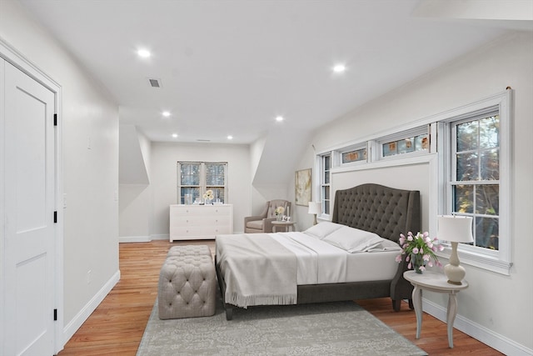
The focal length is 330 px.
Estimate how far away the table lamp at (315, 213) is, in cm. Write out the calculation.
Edge pixels: (315, 201), (313, 224)
Physical size ≈ 40.3 cm
Size in the image = √((315 − 313)² + (224 − 201)²) = 23 px
Distance from the camera = focal length × physical size / size in the image = 330 × 40.3 / 23 = 578.2 cm
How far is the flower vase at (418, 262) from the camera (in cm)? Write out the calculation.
Edge pixels: (418, 254), (417, 273)
Physical size ≈ 17.5 cm
Size in the image = √((418 − 417)² + (273 − 254)²) = 19 px
Distance from the camera = focal length × physical size / size in the image = 330 × 17.5 / 19 = 303.9 cm
